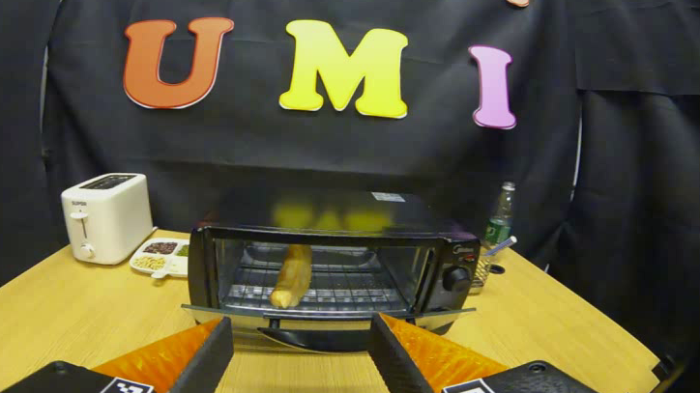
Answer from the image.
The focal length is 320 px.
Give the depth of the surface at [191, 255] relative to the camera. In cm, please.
Approximately 28.6 centimetres.
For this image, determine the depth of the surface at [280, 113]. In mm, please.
745 millimetres from the camera.
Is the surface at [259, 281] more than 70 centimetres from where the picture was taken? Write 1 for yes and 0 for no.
0
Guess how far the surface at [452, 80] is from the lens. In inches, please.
31.5 inches.
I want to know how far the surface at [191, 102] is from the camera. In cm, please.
Estimated at 68.1 centimetres.
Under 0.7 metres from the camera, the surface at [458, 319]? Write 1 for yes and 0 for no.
1
